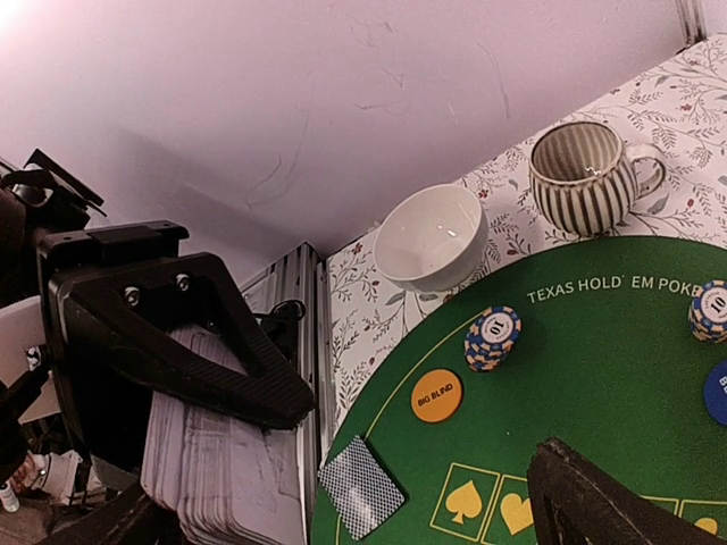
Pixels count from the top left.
To measure how far the orange disc is from the gripper, holding the tape's zero end at the orange disc, which way would the tape run as seen from the camera, left or right?
a: left
b: right

a

If the robot grabbed the orange disc when it meant to grab the striped cup, did it err to the right or left?
a: left
b: right

a

If the robot grabbed at the view's centre and missed the striped cup, on which side of the striped cup did that attempt land, right or left?
a: right
b: left

b

